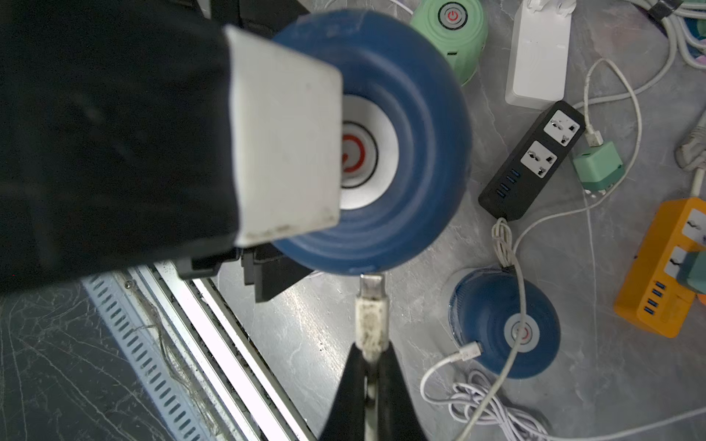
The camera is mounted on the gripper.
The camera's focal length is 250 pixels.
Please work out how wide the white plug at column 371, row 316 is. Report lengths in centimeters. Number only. 1.1
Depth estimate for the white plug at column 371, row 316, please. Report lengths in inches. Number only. 3.1
